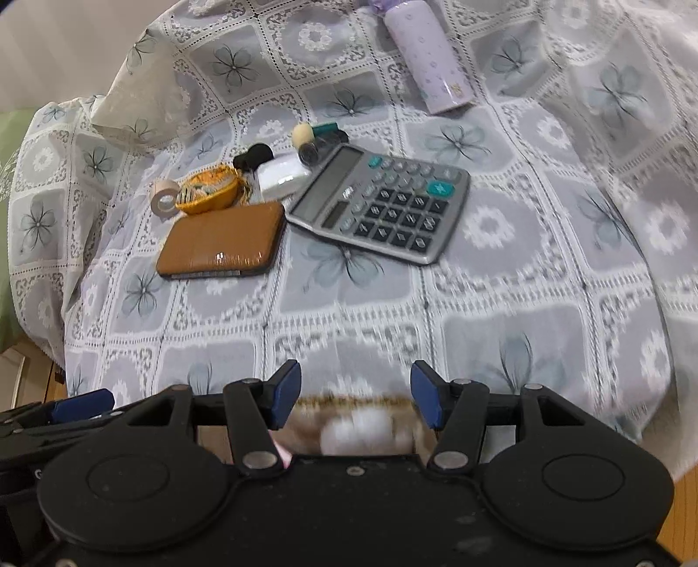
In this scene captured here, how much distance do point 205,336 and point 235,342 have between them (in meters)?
0.037

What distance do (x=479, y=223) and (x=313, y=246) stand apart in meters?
0.143

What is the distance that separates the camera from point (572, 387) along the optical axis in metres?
0.176

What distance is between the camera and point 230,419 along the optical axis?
71 mm

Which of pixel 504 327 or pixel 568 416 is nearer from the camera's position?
pixel 568 416

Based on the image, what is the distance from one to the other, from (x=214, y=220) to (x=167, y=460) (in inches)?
12.20

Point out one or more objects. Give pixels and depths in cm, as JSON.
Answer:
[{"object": "white plush toy", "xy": [361, 429], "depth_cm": 18.0}]

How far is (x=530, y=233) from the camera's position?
228 millimetres

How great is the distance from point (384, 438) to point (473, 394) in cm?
12.1

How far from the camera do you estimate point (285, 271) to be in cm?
28.2

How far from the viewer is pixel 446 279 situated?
232 millimetres

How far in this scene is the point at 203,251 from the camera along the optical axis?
11.82 inches

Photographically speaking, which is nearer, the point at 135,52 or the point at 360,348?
the point at 360,348

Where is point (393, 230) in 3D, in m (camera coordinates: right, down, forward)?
(0.028, -0.046, 0.262)

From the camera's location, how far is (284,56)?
13.36 inches

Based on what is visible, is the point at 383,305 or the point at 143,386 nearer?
the point at 383,305

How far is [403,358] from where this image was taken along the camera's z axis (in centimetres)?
21.0

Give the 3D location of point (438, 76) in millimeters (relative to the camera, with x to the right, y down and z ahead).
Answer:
(93, -244, 312)
